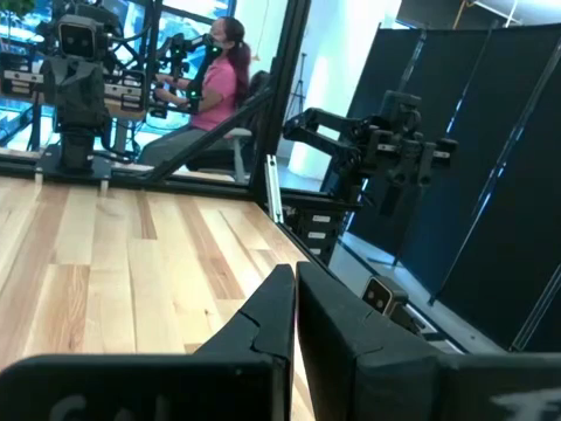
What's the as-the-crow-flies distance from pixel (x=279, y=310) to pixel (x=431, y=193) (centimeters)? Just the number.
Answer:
292
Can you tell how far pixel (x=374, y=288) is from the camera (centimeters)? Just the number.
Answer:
47
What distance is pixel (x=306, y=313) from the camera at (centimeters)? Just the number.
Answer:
9
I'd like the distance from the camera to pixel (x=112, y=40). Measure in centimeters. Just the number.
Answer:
54
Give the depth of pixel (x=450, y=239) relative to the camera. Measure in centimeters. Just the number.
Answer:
260
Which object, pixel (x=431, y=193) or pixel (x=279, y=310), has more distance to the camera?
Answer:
pixel (x=431, y=193)
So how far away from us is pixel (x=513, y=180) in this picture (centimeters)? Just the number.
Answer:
223
